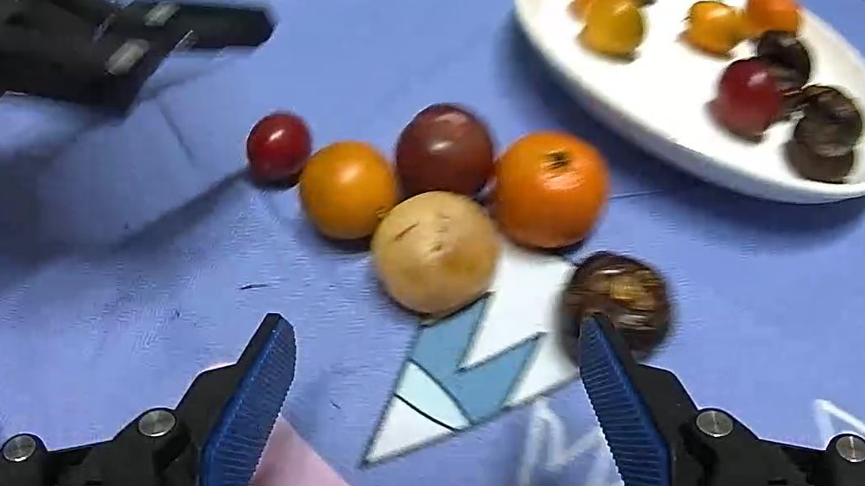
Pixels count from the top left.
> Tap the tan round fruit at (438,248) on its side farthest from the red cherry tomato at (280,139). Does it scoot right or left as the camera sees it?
left
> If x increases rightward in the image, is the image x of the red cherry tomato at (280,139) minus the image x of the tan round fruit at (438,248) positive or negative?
negative
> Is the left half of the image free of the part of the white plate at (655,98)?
yes
